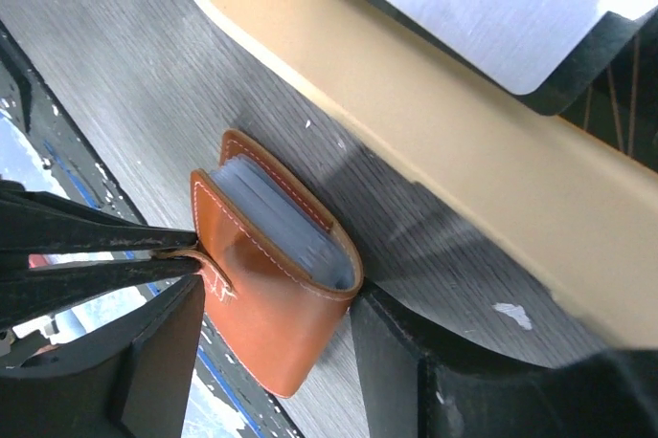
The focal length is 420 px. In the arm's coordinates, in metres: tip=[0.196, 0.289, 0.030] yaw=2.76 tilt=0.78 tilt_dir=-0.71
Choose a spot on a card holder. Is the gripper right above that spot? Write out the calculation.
Card holder: pixel (283, 282)
Spot straight below the gripper: (273, 284)
Offset right in the image ≈ 0.010 m
Offset up in the image ≈ 0.013 m
Image right, in the arm's axes = (cos(yaw), sin(yaw)) = (cos(2.76), sin(2.76)) = (-0.928, 0.372)
Image up, in the arm's axes = (-sin(yaw), cos(yaw)) = (-0.372, -0.928)
Move = offset right * image right + offset up * image up = 0.010 * (-0.928, 0.372) + 0.013 * (-0.372, -0.928) = (-0.014, -0.008) m
New position = tip + move = (0.196, 0.289) + (-0.014, -0.008) = (0.182, 0.281) m
Distance to move = sqrt((-0.014)^2 + (-0.008)^2) = 0.016 m
Lined up (within 0.02 m)? 0.016 < 0.02, so yes
